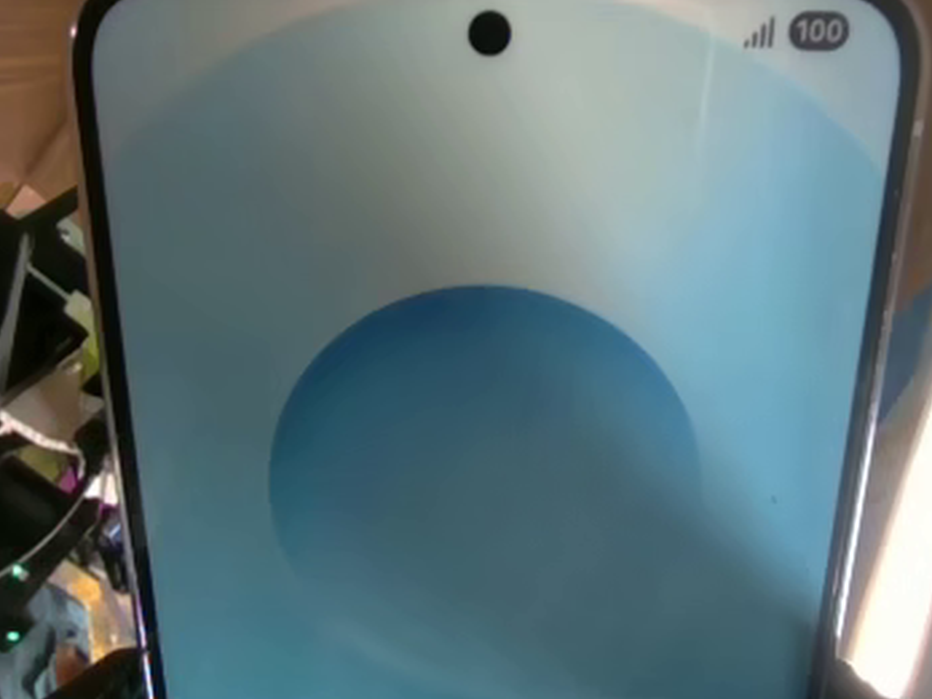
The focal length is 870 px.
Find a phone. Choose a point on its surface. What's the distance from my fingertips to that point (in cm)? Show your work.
Where the fingertips would meet: pixel (477, 695), depth ≈ 9.5 cm
Phone: pixel (494, 196), depth ≈ 7.5 cm
Ahead = object depth − fingertip depth = 7.5 − 9.5 = -2.0 cm
Right of the fingertips ≈ 0.2 cm
Down from the fingertips ≈ -5.0 cm
Distance = √(ahead² + right² + down²) = √((-2.0)² + 0.2² + (-5.0)²) = 5.4 cm
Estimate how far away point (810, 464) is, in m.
0.081
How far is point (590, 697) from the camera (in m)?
0.089
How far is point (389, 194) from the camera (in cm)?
7.5
